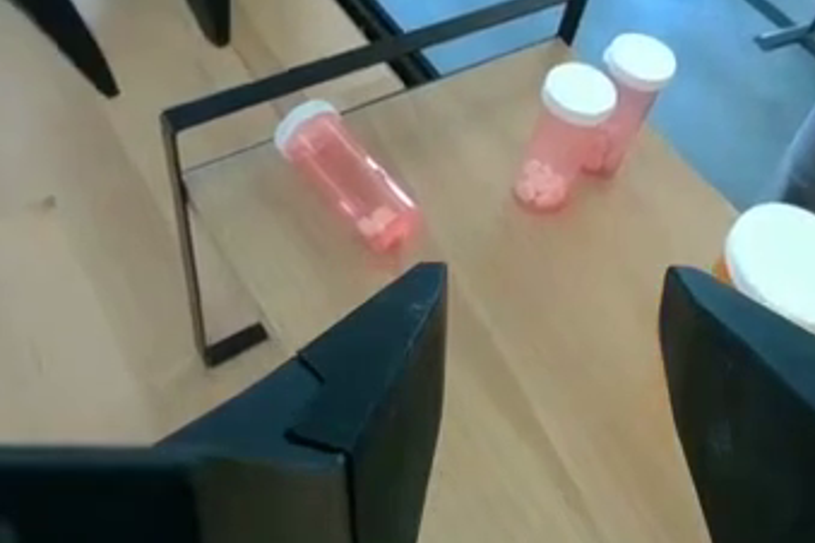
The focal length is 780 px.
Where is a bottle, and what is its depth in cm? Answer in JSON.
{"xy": [580, 90], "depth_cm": 32.3}
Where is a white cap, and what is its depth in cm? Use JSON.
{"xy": [794, 258], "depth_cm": 24.5}
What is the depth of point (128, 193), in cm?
46.8
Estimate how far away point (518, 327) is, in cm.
31.1
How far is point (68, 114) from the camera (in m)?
0.499
